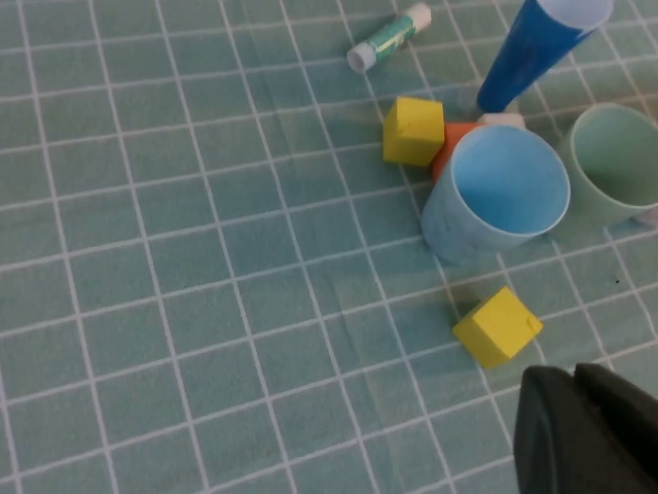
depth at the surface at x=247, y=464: 369 mm
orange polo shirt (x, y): orange polo shirt not visible
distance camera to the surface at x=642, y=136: 423 mm
